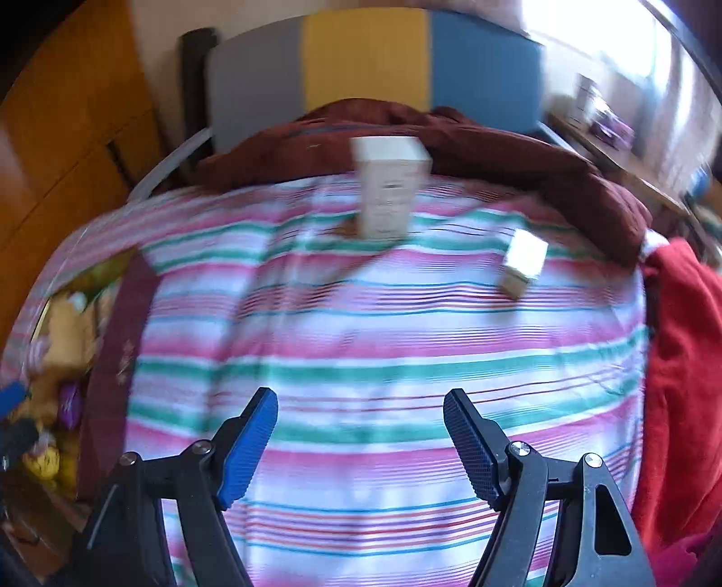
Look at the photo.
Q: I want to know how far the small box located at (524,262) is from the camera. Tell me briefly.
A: Around 21.8 centimetres.
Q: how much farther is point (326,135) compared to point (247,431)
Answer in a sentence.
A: The gap is 22.8 centimetres.
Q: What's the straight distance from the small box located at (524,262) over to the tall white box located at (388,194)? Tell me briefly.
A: Straight line: 13.6 centimetres.
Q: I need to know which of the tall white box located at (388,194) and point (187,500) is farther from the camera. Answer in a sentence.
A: That's the tall white box located at (388,194).
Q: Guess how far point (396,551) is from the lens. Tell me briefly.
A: Close to 12.4 centimetres.
